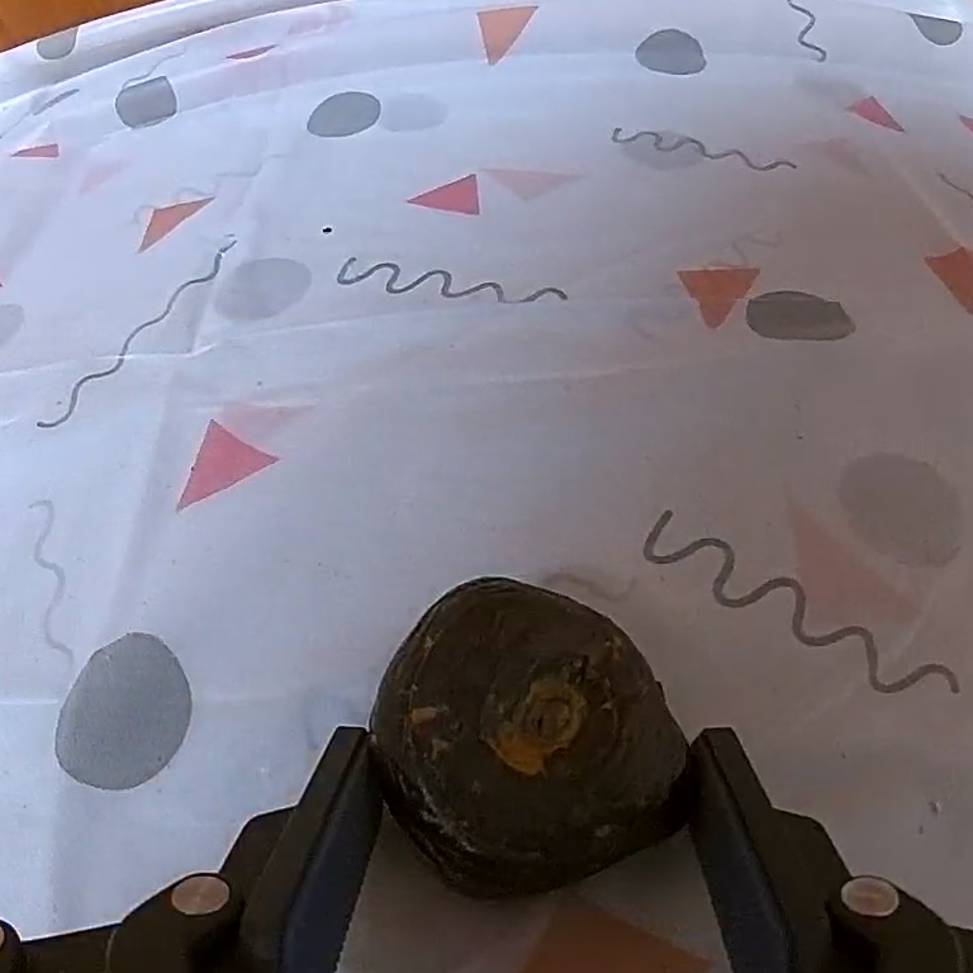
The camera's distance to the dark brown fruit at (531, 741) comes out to 0.109 metres.
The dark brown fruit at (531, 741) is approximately 0.044 metres in width.
